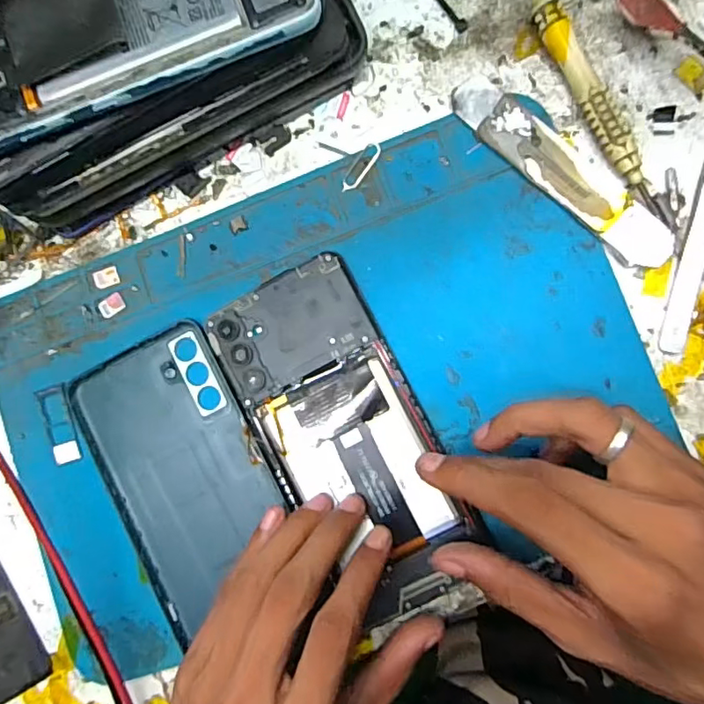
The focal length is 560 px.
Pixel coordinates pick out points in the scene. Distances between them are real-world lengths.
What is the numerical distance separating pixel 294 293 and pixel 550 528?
5.71 inches

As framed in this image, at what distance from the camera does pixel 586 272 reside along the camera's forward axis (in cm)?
24.5

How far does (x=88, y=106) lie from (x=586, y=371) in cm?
22.3

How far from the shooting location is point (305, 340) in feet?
0.835

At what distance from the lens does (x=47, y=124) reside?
0.201 meters

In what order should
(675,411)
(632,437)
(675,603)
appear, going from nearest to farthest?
(675,603), (632,437), (675,411)

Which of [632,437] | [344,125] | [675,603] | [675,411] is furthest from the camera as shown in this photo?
[344,125]

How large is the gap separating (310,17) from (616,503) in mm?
197

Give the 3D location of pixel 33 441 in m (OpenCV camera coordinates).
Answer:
(-0.161, 0.045, 0.282)

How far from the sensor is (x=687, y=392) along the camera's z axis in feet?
0.785

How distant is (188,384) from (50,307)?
8.3 centimetres

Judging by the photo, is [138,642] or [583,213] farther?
[138,642]

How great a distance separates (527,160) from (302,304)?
11.8 centimetres

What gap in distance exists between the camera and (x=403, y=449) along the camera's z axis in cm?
24.7

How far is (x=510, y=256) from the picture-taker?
0.823 ft

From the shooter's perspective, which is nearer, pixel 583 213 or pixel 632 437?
pixel 632 437

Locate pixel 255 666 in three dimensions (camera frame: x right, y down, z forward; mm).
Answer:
(-34, 111, 197)

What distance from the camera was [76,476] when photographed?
0.281 metres

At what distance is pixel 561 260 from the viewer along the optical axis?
247 millimetres

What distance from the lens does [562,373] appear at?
24.4 centimetres

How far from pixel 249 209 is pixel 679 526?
8.53 inches

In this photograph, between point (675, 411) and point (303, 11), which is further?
point (675, 411)

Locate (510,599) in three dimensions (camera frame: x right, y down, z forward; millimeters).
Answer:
(59, 92, 207)
